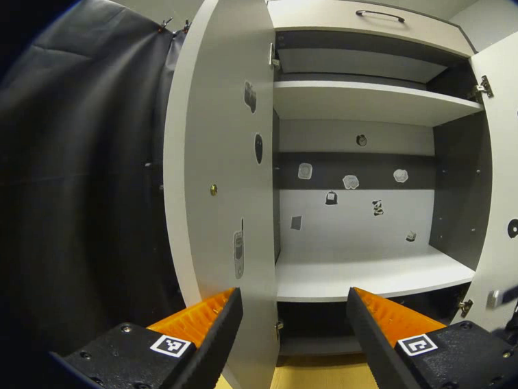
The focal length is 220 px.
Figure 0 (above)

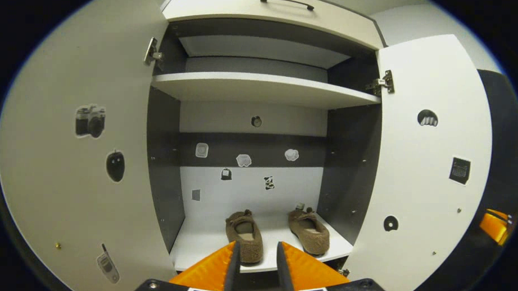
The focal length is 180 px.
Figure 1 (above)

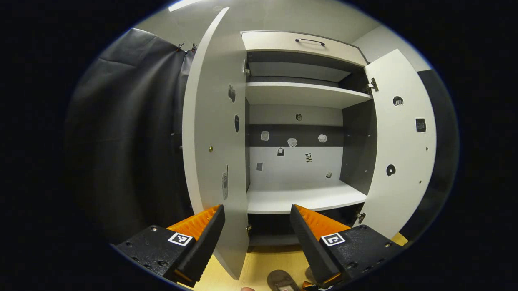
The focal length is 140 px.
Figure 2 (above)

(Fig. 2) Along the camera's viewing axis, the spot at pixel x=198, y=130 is 11.2cm out.
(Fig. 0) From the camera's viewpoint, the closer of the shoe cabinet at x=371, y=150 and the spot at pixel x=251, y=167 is the spot at pixel x=251, y=167.
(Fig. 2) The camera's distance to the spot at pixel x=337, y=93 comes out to 37.2cm.
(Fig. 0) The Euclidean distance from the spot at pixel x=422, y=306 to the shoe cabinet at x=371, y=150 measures 55.3cm.
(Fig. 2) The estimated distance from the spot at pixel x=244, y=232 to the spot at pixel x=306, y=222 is 29.9cm.
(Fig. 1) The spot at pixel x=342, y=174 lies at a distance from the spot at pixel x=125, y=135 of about 52.2cm.
